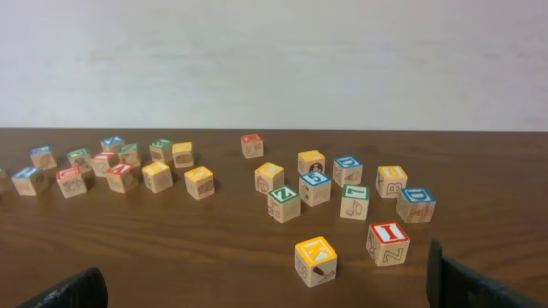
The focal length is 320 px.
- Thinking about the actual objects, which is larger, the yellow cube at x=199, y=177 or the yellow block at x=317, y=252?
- The yellow cube
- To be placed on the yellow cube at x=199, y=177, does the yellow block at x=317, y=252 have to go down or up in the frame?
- Up
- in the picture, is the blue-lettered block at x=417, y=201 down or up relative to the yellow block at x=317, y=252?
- Up
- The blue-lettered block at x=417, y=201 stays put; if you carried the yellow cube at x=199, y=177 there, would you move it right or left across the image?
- Right
